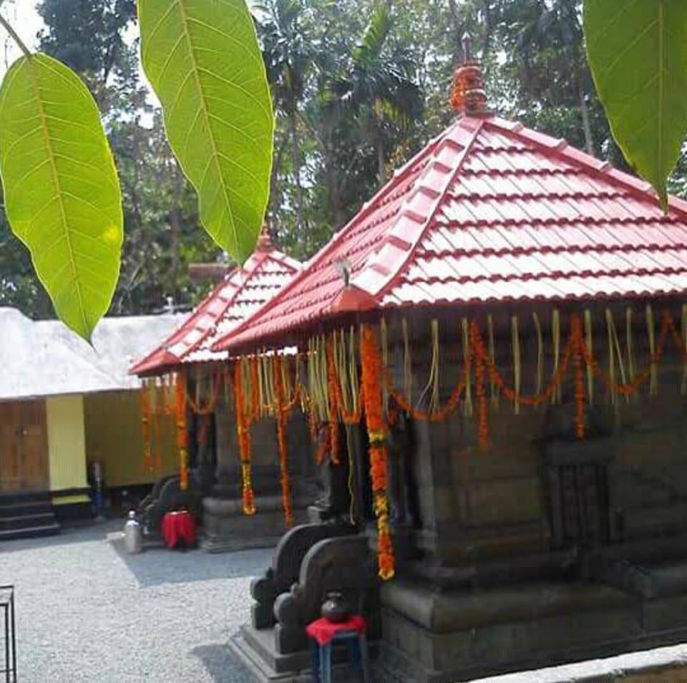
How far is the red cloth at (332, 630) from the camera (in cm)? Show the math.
Endpoints: (307, 635), (364, 620)
Physical span ~ 31.4 cm
Apparent span = sqrt((364 - 307)**2 + (635 - 620)**2) = 59 px
Focal length ~ 930 px
Depth = focal length * physical span / apparent span = 930 * 31.4 / 59 = 494.9 cm
